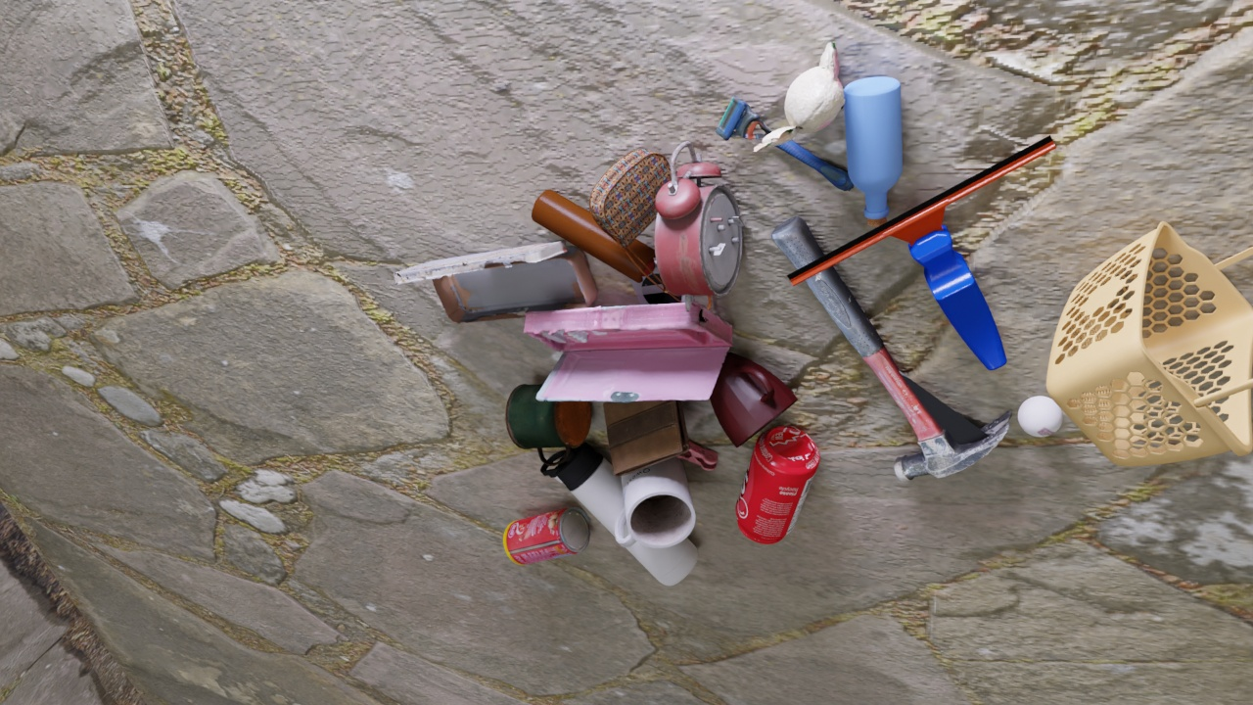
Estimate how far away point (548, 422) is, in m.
1.111
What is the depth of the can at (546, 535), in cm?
130.9
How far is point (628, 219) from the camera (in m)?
0.921
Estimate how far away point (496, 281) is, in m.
1.008
